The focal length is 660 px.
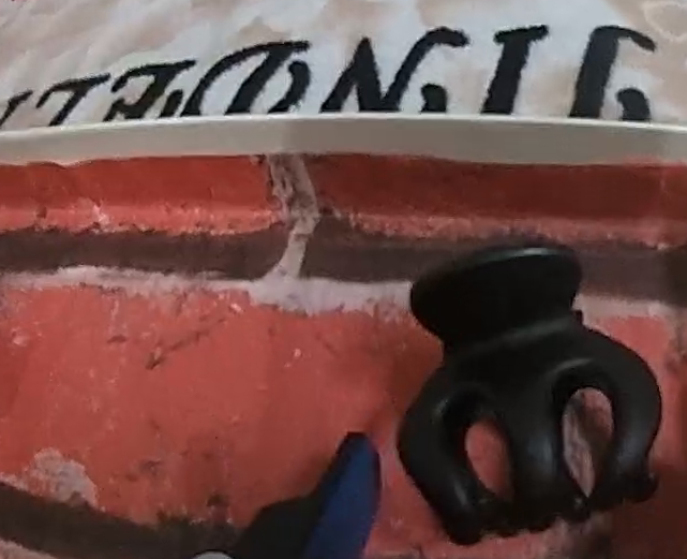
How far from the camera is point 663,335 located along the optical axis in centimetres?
13.7

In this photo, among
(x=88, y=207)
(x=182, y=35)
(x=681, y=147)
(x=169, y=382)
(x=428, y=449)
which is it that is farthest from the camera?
(x=182, y=35)

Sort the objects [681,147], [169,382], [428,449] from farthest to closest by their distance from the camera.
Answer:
[169,382]
[681,147]
[428,449]

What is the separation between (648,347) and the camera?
0.450 ft

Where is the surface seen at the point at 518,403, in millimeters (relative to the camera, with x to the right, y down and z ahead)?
(29, 21, 108)

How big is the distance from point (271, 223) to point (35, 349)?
82 mm

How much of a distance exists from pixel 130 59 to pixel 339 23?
9.4cm

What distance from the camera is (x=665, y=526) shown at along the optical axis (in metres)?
0.115

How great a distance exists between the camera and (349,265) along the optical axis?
170 millimetres

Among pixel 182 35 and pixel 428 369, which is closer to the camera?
pixel 428 369

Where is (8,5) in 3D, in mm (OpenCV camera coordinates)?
(-223, -161, 352)

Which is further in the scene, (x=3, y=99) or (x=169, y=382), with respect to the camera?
(x=3, y=99)

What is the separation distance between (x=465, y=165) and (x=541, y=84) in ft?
0.186

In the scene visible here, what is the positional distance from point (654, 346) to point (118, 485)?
0.133m

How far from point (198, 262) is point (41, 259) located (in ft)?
0.207

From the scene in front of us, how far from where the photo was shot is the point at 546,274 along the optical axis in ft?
0.360

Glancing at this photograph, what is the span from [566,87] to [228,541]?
0.517 ft

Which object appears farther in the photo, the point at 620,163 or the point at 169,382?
the point at 169,382

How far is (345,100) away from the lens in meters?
0.209

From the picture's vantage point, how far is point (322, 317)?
0.164m

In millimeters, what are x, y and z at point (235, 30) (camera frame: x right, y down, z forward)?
(-47, -96, 247)

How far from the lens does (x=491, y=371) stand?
0.372 ft

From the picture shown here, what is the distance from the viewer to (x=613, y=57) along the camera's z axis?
19.0cm
